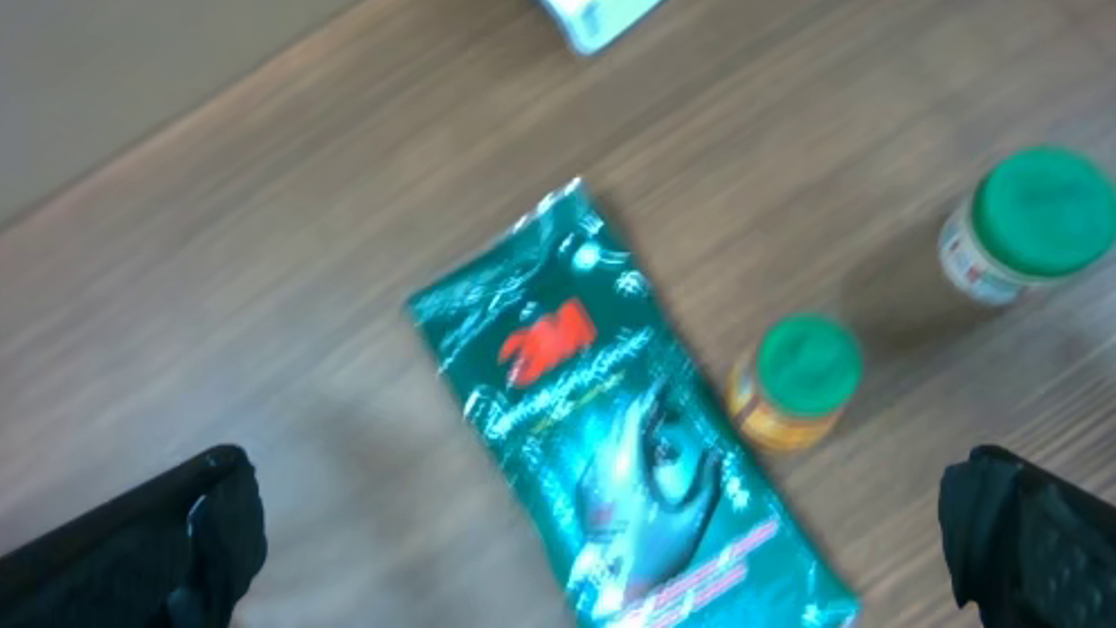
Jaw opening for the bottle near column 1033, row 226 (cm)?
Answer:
Around 6.1 centimetres, I'd say.
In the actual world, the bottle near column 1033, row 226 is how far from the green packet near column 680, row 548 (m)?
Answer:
I get 0.252 metres.
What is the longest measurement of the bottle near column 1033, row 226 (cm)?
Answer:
Estimated 9.7 centimetres.
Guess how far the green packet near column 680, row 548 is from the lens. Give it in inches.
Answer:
Looks like 15.9 inches.
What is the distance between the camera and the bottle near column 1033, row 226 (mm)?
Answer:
I'd say 364 millimetres.
